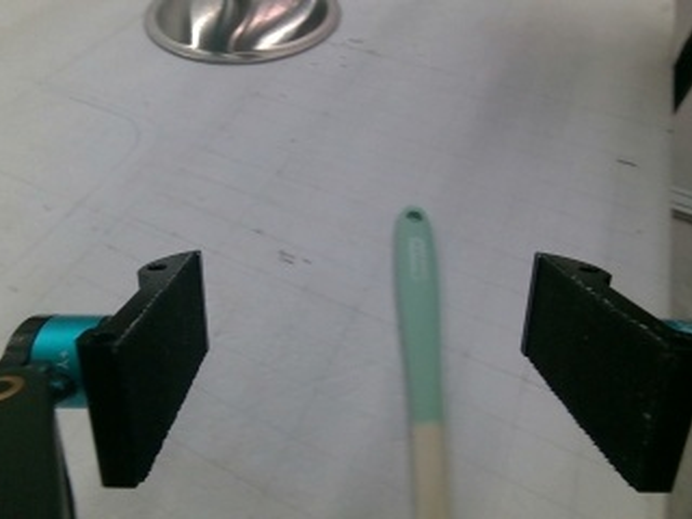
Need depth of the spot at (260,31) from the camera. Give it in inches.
The camera is 13.0 in from the spot at (260,31).
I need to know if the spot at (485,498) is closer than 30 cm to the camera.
yep
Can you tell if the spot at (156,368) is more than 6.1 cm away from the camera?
yep
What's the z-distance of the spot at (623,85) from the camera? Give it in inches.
The camera is 12.6 in from the spot at (623,85).
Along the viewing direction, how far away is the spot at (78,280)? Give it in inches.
Around 8.1 in.
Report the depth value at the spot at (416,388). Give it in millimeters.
Estimated at 183 mm.
